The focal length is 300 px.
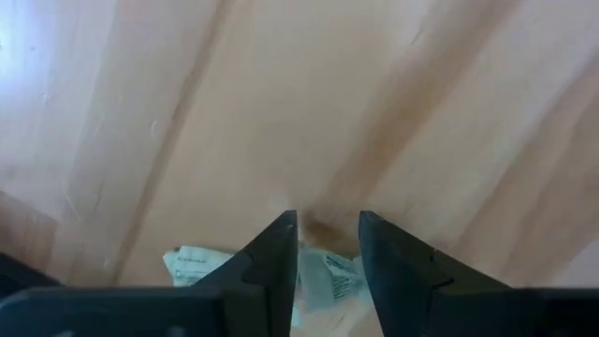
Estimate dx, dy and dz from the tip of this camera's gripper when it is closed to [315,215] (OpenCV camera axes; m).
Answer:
(-0.005, -0.003, 0.002)

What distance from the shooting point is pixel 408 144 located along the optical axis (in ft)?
0.32

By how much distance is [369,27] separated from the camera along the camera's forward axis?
3.48 inches

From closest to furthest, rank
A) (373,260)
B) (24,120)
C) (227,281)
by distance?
1. (227,281)
2. (373,260)
3. (24,120)

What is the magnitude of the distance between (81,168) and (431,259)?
12.7 centimetres

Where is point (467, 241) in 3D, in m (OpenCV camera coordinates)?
(0.059, 0.025, 0.108)

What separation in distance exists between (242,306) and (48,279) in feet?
0.48

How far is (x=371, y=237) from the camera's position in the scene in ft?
0.30

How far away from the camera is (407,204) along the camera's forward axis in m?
0.11

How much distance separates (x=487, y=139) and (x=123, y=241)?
0.14 m

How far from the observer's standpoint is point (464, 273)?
0.206 ft

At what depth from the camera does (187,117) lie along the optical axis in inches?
4.12

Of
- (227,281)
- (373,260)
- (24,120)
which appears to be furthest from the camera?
(24,120)

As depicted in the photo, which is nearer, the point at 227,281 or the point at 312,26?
the point at 227,281

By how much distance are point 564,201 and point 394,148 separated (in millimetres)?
59

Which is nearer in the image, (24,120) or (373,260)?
(373,260)

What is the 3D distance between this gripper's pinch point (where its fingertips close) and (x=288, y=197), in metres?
0.02

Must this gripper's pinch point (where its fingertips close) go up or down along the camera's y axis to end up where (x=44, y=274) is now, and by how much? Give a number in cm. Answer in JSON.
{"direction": "down", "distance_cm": 2.9}

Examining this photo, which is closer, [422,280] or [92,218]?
[422,280]

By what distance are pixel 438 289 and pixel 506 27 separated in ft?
0.25

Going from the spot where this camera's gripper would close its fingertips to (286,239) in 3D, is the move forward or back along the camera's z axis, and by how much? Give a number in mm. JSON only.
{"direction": "back", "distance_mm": 29}

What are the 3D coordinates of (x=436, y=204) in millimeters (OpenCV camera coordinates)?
(46, 11, 104)

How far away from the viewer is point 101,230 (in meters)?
0.13

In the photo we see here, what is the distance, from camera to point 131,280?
13.4 cm

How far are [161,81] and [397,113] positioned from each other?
0.08 m

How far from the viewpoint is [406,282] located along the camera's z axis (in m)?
0.07

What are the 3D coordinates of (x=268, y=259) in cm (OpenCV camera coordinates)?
(-0.8, 2.0, 6.9)
